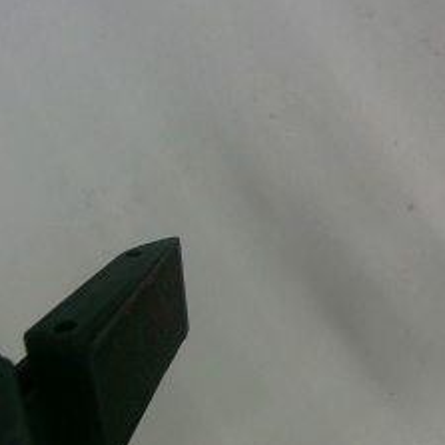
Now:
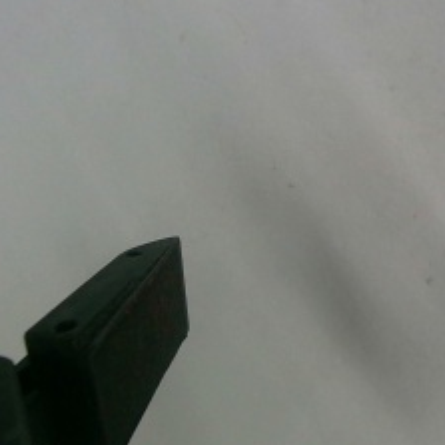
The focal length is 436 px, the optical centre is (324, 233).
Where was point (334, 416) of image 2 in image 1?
[318, 345]
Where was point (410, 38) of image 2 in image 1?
out of view
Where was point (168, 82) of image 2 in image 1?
[142, 14]
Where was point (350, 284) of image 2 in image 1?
[331, 214]
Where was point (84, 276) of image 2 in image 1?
[65, 215]
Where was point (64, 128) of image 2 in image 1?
[37, 64]
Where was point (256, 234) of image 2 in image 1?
[236, 167]
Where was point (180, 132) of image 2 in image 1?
[156, 65]
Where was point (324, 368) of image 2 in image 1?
[307, 298]
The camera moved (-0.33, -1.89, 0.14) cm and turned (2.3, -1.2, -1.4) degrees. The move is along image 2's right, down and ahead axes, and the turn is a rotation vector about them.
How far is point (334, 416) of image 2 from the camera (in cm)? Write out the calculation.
Same point in image 1: (318, 345)
Lens distortion: small
Without the rotation = (318, 345) rotated by (-2.3, 1.2, 1.4) degrees = (324, 364)
Parallax in y = 364 − 416 = -52 px
Pixels from centre = 364 − 233 = 131 px
Depth = (focal length × move down − pixels from centre × move ahead) / parallax = (436 × (-1.89) − 131 × 0.14) / (-52) = (-824.04 − 18.34) / (-52) = -842.38 / (-52) = 16.2 cm
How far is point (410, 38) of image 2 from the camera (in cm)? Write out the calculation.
Same point in image 1: out of view, so can't triangulate
Depth by eye ≈ 14.8 cm
